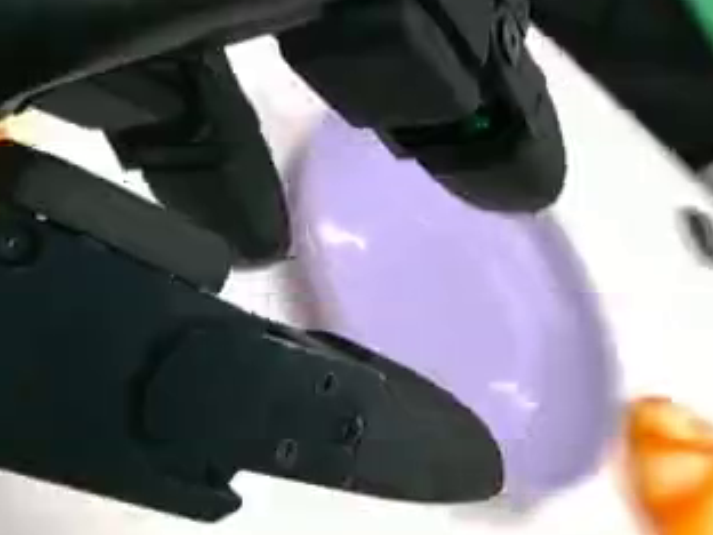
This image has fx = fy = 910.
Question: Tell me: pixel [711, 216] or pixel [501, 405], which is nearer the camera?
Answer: pixel [501, 405]

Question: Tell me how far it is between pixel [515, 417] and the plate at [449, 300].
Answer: about 6.2 centimetres

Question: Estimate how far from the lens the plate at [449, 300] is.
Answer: about 42.5 centimetres

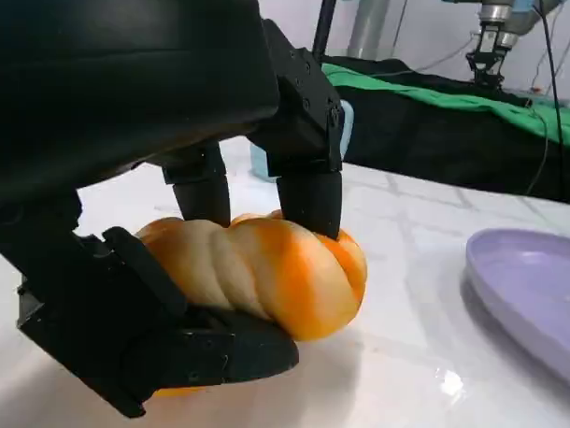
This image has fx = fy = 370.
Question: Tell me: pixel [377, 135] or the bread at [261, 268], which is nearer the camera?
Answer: the bread at [261, 268]

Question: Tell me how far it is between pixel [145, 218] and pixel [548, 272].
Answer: about 30.3 centimetres

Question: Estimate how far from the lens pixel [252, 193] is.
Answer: about 34.8 centimetres

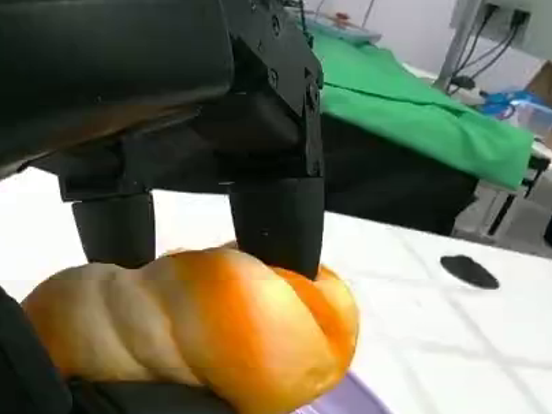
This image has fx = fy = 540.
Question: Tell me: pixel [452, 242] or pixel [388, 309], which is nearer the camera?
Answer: pixel [388, 309]

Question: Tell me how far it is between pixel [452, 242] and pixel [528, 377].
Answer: about 22.9 centimetres

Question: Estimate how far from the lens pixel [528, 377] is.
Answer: about 38.6 centimetres

